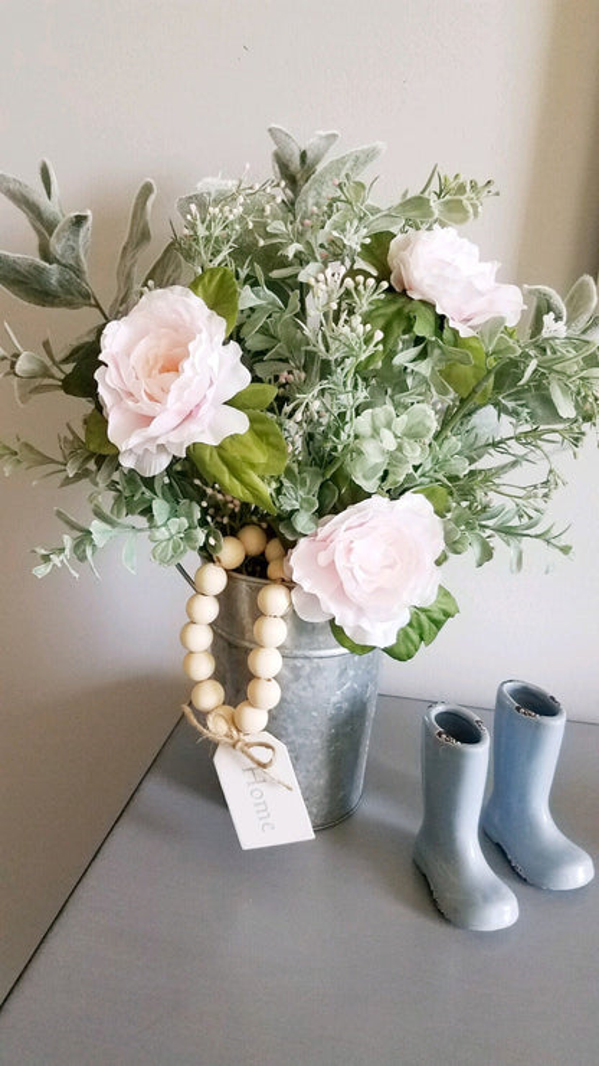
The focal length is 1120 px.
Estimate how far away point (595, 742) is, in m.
0.740
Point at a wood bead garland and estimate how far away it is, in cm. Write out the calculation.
Location: (261, 631)
Edge pixels: (228, 735), (246, 526)
Apparent size = √((246 - 228)² + (735 - 526)²) = 210 px
Real size ≈ 10.9 cm
Depth = focal length × real size / apparent size = 1120 × 10.9 / 210 = 58.1 cm
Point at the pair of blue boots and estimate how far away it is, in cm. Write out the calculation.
Location: (503, 808)
Edge pixels: (485, 929), (500, 684)
Apparent size = √((500 - 485)² + (929 - 684)²) = 245 px
Real size ≈ 13.2 cm
Depth = focal length × real size / apparent size = 1120 × 13.2 / 245 = 60.3 cm
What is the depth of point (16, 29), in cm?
69.8
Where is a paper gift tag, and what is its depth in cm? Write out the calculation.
Location: (262, 797)
Edge pixels: (229, 745), (290, 843)
Apparent size = √((290 - 229)² + (843 - 745)²) = 115 px
Real size ≈ 6.2 cm
Depth = focal length × real size / apparent size = 1120 × 6.2 / 115 = 60.4 cm
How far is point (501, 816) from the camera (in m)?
0.632
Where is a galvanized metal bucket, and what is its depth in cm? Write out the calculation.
Location: (305, 700)
Edge pixels: (236, 574), (360, 795)
Apparent size = √((360 - 236)² + (795 - 574)²) = 253 px
Real size ≈ 14.0 cm
Depth = focal length × real size / apparent size = 1120 × 14.0 / 253 = 62.0 cm
